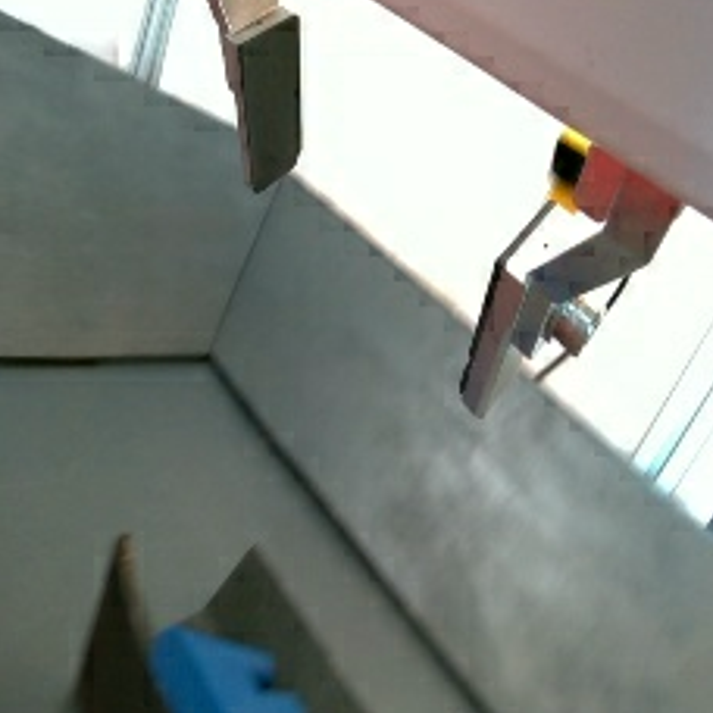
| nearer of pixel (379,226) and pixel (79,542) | Pixel (79,542). |
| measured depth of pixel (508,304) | 0.11 meters. |
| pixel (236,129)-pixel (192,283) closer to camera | Pixel (192,283). |
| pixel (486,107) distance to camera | 0.57 meters. |
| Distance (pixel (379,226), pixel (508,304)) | 0.55 meters. |
